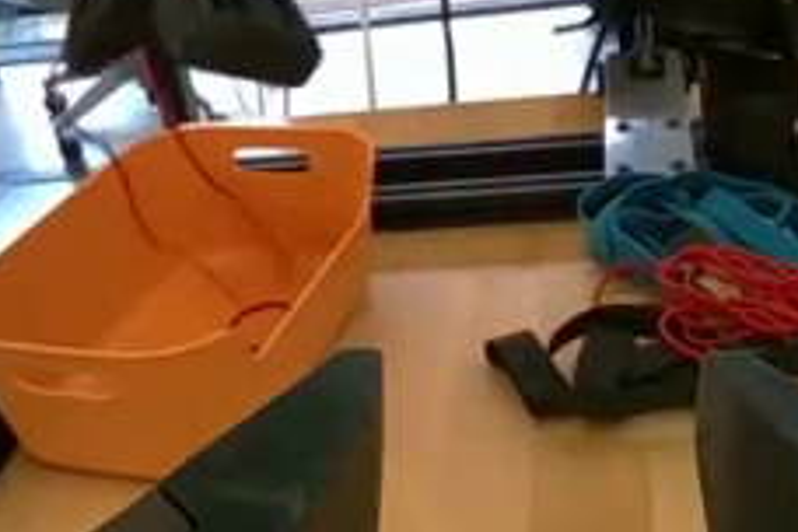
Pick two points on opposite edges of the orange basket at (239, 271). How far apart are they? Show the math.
True size ≈ 21.7 cm
Edges: (3, 412), (373, 153)
Size in pixels = √((373 − 3)² + (412 − 153)²) = 452 px
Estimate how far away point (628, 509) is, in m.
0.432
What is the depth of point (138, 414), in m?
0.459
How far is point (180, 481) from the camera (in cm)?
7.5
